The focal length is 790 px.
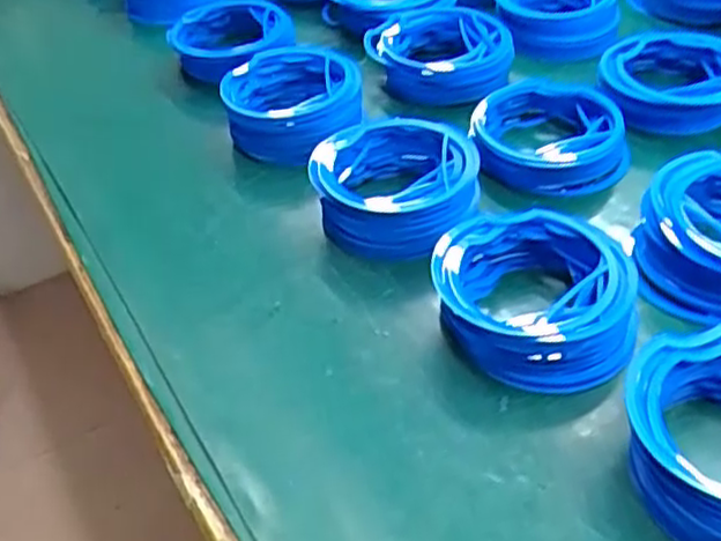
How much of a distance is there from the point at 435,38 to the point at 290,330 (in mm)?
311

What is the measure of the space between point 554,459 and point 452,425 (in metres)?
0.05

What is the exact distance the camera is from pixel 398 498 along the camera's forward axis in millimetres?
353

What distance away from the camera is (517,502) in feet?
1.14

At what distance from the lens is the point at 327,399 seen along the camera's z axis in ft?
1.30

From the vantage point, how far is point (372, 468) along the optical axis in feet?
1.20

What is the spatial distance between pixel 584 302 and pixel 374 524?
15.4 cm

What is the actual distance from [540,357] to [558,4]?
39.4 centimetres

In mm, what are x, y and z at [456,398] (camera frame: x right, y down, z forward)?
(48, 64, 392)

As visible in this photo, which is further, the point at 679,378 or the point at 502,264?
the point at 502,264

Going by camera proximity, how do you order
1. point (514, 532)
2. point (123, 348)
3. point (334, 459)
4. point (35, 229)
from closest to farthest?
point (514, 532), point (334, 459), point (123, 348), point (35, 229)

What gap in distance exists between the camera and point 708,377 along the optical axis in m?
0.37

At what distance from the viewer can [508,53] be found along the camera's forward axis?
0.58 metres

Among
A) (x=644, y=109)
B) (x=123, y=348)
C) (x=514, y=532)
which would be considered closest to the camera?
(x=514, y=532)

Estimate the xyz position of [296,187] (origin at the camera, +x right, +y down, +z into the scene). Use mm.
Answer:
(-44, -56, 536)

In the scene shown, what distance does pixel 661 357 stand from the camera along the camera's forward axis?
363 millimetres

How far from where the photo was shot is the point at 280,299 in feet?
1.47

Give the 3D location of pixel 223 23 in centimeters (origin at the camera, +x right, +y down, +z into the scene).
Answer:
(-11.8, -21.2, 67.7)

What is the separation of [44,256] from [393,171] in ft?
3.84

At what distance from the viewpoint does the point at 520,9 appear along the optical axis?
2.165 feet

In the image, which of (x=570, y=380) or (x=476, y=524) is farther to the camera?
(x=570, y=380)

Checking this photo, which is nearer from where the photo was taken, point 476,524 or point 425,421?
point 476,524

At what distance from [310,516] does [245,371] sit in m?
0.09
